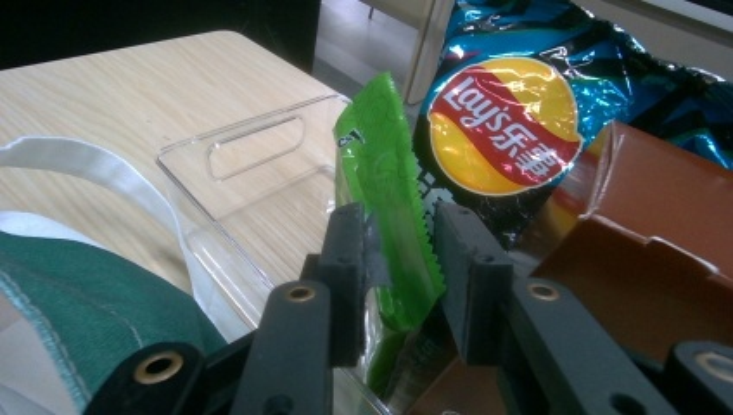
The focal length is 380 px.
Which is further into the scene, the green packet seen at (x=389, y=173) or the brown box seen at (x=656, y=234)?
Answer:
The green packet is the farther one.
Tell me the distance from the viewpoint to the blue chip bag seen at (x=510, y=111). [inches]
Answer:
The depth is 6.0 inches.
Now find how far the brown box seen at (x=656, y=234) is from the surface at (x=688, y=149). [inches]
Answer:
That's roughly 2.5 inches.
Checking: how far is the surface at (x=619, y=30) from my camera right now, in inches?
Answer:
Approximately 5.1 inches.
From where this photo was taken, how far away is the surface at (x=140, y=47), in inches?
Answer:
The camera is 17.8 inches from the surface at (x=140, y=47).
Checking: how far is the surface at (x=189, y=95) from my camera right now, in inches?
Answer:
Around 15.9 inches.
